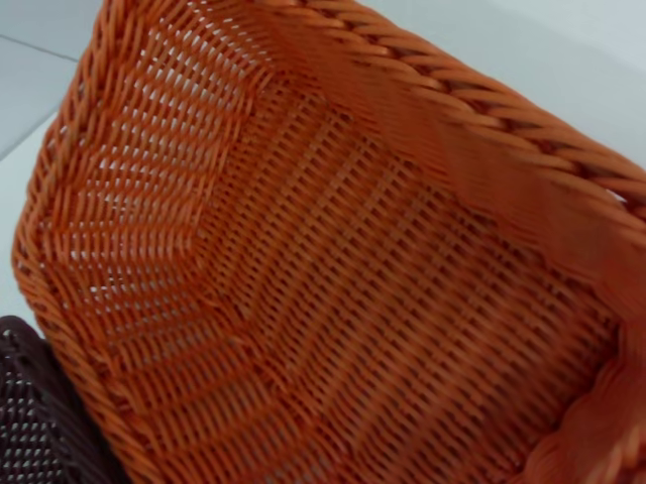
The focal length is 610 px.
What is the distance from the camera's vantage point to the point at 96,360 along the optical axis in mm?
284

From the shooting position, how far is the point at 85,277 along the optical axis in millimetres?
320

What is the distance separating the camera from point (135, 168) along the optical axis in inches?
12.76

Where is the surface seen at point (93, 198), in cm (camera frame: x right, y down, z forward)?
(-12.3, -2.4, 31.9)

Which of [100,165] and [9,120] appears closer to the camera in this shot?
[100,165]

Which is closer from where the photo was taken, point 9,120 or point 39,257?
point 39,257

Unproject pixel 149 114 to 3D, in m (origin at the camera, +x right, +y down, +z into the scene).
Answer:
(-0.092, -0.066, 0.313)

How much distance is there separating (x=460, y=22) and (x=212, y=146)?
0.479 feet

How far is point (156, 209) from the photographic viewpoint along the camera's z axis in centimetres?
34.1

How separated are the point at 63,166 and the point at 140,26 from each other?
0.08m

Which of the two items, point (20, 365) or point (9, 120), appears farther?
point (9, 120)

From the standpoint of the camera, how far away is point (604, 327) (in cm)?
22.7

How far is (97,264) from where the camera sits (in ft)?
1.08

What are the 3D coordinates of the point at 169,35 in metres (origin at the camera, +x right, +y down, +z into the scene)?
(-0.077, -0.100, 0.297)

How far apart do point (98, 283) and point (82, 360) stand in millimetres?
52

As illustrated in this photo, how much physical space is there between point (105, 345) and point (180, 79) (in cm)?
13.7

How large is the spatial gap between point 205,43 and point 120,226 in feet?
0.35

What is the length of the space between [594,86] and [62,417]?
27.1 cm

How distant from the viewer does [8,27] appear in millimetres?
380

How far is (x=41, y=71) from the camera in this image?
0.41m

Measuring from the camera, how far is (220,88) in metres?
0.33
